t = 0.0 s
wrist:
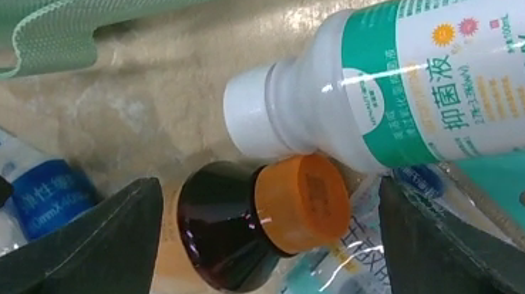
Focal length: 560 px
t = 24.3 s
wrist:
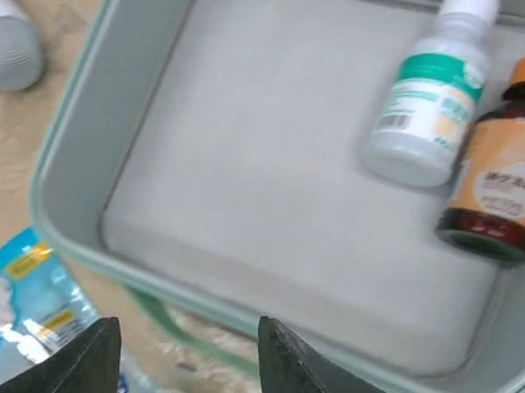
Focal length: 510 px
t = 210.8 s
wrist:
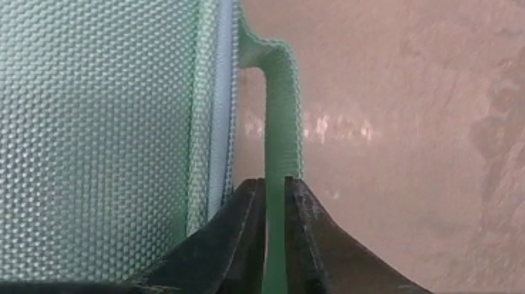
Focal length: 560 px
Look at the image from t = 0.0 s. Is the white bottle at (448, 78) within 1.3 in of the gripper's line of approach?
no
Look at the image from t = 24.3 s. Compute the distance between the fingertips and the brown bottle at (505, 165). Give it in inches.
about 7.3 in
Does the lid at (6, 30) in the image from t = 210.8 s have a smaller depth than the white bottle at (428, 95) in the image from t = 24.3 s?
yes
